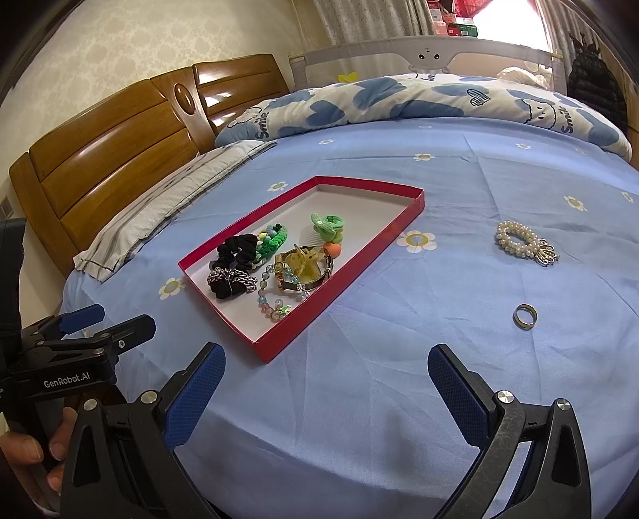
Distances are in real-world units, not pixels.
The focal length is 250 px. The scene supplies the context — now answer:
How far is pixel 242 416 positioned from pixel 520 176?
0.55 metres

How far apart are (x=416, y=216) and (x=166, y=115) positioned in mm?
1156

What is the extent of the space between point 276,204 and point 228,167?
17.86 inches

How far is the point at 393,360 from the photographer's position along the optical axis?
0.546 ft

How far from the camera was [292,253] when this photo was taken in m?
0.26

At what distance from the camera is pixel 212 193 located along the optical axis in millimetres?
605

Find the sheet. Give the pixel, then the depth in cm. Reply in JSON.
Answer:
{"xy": [399, 419], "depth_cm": 13.1}

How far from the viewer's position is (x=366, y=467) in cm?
11.1

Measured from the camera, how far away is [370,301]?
0.22 metres

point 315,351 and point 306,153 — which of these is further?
point 306,153

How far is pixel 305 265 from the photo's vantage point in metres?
0.24

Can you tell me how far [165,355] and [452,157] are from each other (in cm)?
59.1

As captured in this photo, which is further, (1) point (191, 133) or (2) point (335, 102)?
(1) point (191, 133)

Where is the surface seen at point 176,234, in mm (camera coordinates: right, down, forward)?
(-321, -85, 459)

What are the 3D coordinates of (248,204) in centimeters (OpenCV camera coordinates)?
(-15.4, -13.9, 46.4)

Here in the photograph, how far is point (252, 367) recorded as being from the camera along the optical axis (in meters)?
0.18

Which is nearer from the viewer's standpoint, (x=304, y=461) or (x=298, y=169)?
(x=304, y=461)

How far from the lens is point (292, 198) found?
40.8 centimetres
